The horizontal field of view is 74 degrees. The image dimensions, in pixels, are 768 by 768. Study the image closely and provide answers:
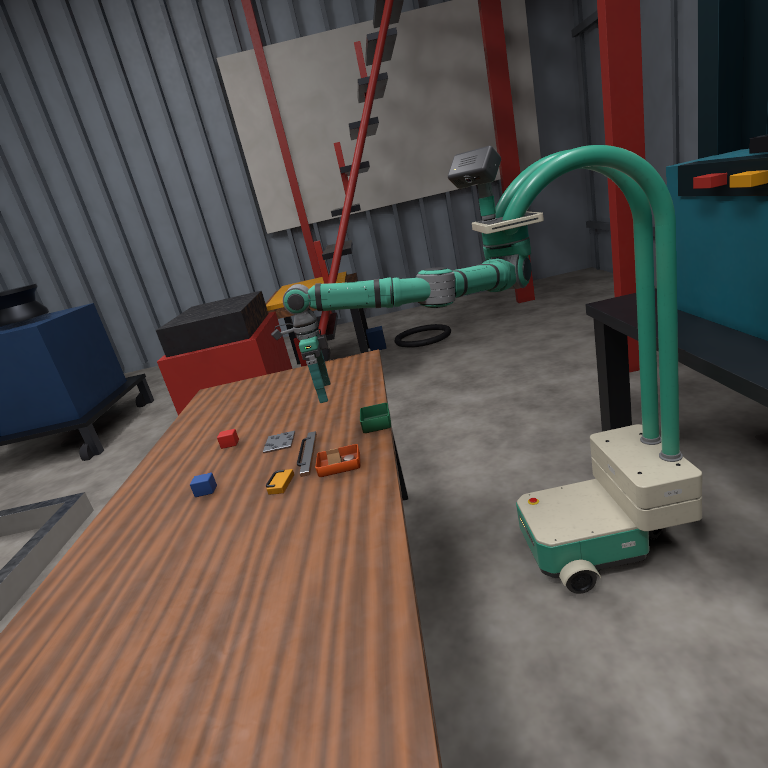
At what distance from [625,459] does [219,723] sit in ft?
5.60

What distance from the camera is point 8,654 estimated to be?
109.1cm

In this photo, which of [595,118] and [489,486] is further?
[595,118]

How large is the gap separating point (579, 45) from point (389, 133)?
2.45m

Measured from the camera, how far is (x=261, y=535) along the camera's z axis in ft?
4.25

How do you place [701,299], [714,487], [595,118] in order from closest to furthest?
1. [701,299]
2. [714,487]
3. [595,118]

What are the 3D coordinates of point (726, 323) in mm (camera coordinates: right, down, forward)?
(1354, -239, 2018)

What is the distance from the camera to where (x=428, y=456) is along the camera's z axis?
10.512ft

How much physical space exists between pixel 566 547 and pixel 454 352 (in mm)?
3161

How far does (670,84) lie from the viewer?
15.041 feet

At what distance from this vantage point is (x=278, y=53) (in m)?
5.91

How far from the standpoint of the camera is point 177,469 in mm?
1779

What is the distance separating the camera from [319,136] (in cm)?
622.6

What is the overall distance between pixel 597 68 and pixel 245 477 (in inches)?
249.92

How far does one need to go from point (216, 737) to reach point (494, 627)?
4.410ft

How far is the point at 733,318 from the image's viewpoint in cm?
197.1

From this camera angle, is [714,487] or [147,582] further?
[714,487]

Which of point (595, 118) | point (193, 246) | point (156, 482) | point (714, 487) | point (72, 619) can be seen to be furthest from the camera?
point (193, 246)

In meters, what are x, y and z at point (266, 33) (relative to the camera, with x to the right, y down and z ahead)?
(-1.347, -4.019, 5.852)

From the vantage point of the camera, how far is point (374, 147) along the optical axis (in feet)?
20.66

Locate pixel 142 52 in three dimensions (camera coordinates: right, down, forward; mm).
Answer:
(-2819, -3869, 5958)

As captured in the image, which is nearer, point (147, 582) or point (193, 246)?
point (147, 582)

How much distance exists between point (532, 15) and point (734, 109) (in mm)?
5095
